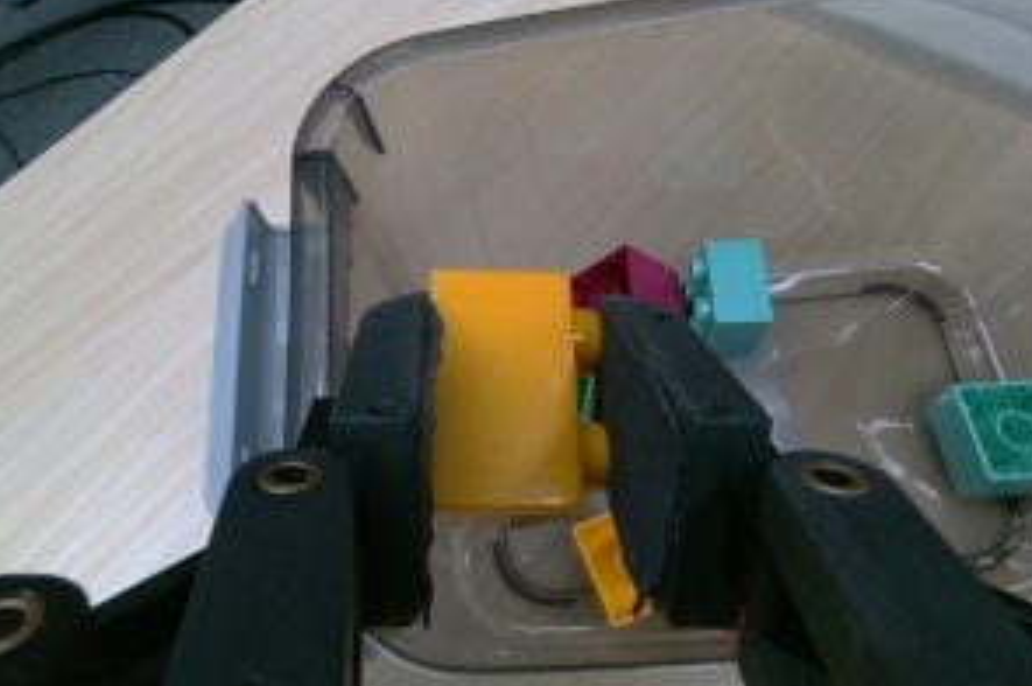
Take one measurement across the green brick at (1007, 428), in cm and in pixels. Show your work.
True size ≈ 3.5 cm
Endpoints: (994, 383), (1027, 494)
Size in pixels = √((1027 − 994)² + (494 − 383)²) = 116 px
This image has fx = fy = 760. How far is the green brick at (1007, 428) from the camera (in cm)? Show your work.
Depth = focal length × true size / size in pixels = 760 × 3.5 / 116 = 22.9 cm
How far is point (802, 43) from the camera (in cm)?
20.2
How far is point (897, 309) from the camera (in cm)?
28.2
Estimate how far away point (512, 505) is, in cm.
9.4
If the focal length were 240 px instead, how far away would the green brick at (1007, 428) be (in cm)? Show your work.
Depth = focal length × true size / size in pixels = 240 × 3.5 / 116 = 7.2 cm
